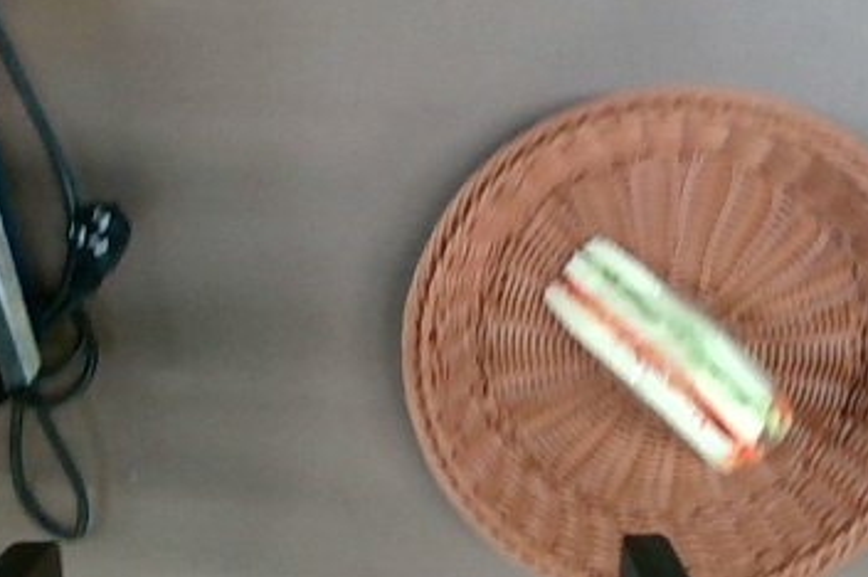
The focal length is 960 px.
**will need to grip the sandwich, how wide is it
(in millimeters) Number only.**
51

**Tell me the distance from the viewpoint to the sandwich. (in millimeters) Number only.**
468

